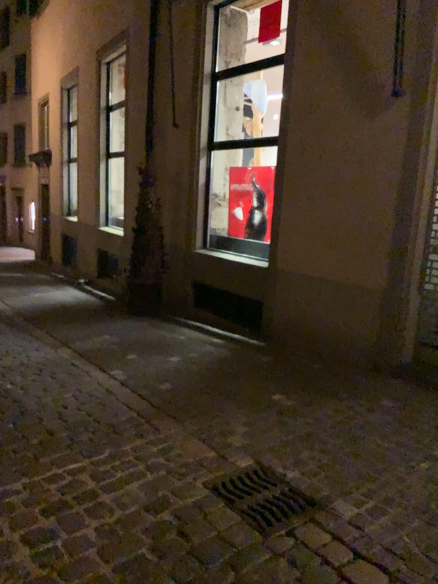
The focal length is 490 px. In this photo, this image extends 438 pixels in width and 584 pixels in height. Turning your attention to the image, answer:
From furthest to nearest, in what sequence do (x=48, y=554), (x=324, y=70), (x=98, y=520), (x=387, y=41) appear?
(x=324, y=70), (x=387, y=41), (x=98, y=520), (x=48, y=554)

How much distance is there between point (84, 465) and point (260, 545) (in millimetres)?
1092

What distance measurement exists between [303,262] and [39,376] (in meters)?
2.69

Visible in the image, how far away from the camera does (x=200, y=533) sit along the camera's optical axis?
85.4 inches

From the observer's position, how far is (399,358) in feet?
13.5

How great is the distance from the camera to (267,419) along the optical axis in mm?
3334

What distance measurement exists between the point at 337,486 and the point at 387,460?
424 mm

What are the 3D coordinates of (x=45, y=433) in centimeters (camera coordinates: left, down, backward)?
(107, 92, -303)

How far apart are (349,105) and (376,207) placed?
38.0 inches

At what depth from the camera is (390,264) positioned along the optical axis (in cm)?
413

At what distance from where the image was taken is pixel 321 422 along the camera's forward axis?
10.8ft

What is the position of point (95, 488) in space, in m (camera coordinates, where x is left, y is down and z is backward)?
(0.62, 1.03, -2.48)

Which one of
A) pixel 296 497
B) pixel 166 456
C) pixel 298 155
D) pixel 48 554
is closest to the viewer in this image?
pixel 48 554

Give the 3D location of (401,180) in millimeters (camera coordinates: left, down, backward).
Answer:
(-1499, -861, -3982)

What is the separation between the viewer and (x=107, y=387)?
3902 mm

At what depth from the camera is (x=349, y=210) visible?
443cm

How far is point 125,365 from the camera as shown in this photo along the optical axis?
14.7 ft

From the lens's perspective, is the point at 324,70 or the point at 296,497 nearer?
the point at 296,497

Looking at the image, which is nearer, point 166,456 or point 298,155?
point 166,456

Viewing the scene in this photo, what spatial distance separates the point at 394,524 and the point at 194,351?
9.51 ft

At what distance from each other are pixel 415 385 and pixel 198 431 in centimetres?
183

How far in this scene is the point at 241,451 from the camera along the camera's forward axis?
9.59ft

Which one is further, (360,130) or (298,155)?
(298,155)
